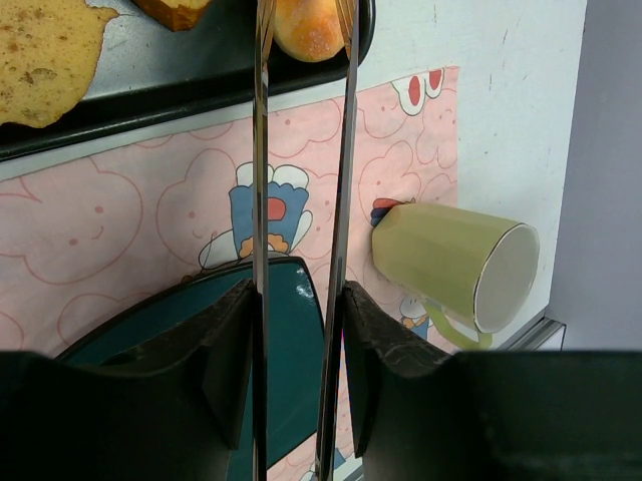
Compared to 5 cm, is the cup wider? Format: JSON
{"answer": true}

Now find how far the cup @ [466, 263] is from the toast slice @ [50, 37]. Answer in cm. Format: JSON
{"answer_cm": 25.1}

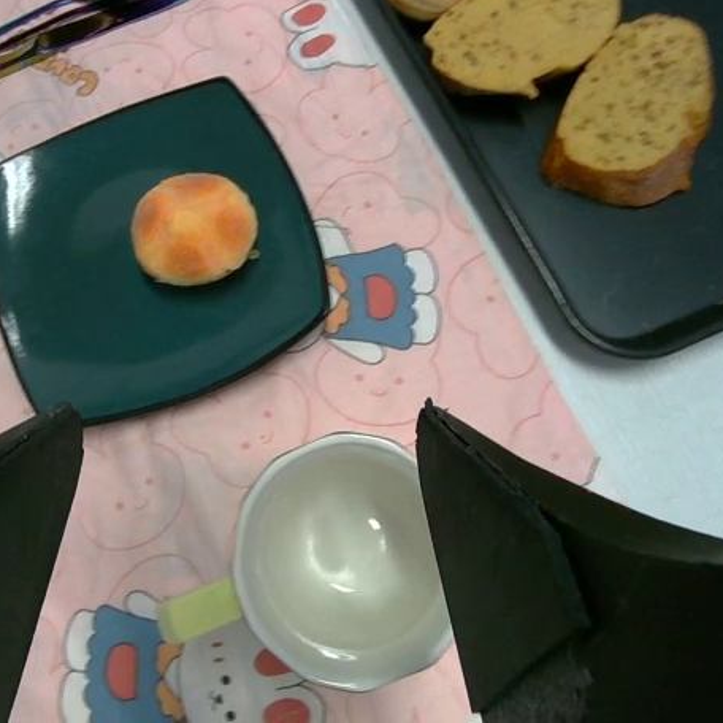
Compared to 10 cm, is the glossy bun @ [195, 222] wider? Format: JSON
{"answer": false}

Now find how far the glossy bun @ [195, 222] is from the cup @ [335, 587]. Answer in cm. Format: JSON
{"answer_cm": 19.6}

